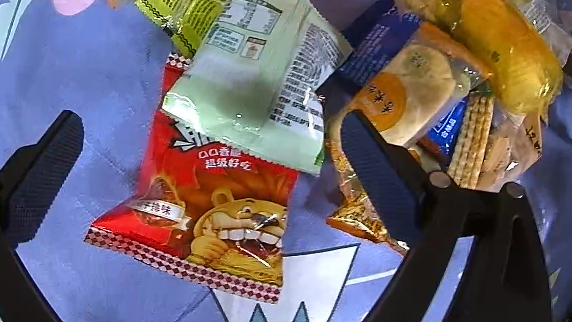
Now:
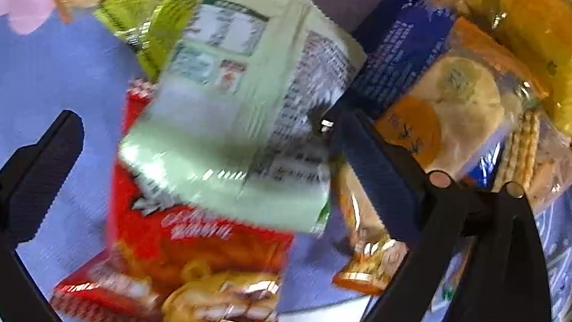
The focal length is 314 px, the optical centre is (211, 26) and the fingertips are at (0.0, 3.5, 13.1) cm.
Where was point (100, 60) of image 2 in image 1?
[139, 41]
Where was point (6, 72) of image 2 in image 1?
[49, 46]
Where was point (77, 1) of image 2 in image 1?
out of view
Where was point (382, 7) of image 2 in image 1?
[366, 14]
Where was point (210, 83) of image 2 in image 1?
[239, 52]
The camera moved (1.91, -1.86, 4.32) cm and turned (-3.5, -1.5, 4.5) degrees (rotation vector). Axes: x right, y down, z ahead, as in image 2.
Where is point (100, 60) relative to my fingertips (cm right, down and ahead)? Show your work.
In image 1: (139, 41)
Lens distortion: too large to triangulate
Depth ≈ 16.5 cm
Right of the camera ≈ -6.1 cm
Down from the camera ≈ 1.9 cm
From the fingertips = (right, down, depth) − fingertips = (-6.1, 1.9, 16.5) − (0.0, 3.5, 13.1) = (-6.1, -1.6, 3.4) cm
Between the fingers? no
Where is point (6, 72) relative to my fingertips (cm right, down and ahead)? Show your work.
In image 1: (49, 46)
Lens distortion: too large to triangulate
Depth ≈ 16.6 cm
Right of the camera ≈ -12.9 cm
Down from the camera ≈ 2.9 cm
From the fingertips = (right, down, depth) − fingertips = (-12.9, 2.9, 16.6) − (0.0, 3.5, 13.1) = (-12.9, -0.6, 3.5) cm
Between the fingers? no
